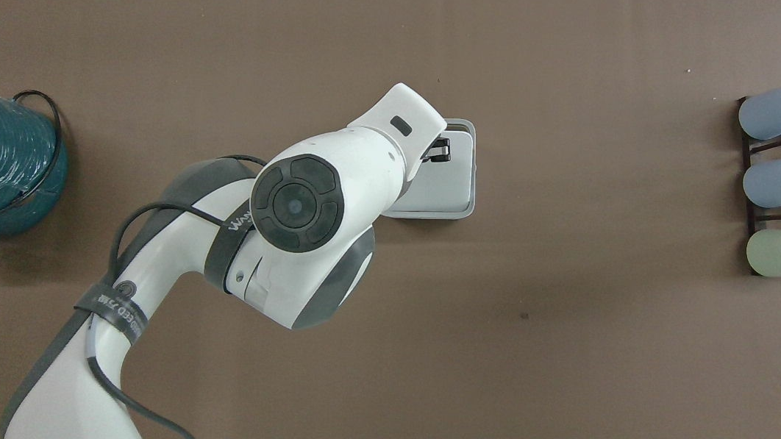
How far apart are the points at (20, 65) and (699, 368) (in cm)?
129.3
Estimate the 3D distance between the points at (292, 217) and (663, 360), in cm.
72.5
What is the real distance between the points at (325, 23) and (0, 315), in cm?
73.2
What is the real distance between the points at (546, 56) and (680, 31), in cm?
25.1
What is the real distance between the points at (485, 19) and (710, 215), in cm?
52.6
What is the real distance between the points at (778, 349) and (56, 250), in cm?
122.8
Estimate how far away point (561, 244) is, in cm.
86.3
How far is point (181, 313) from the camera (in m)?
0.83
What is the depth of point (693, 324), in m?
0.85
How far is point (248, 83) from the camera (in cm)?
89.5
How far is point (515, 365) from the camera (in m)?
0.84
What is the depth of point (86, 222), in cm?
85.6
